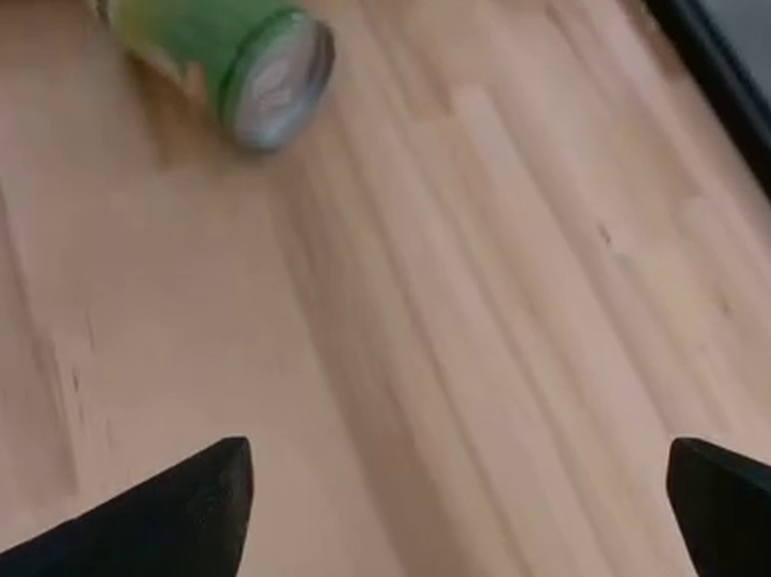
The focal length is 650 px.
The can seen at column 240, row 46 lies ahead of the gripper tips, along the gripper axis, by 20 centimeters.
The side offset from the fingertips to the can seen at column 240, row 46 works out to 8 centimeters to the left.
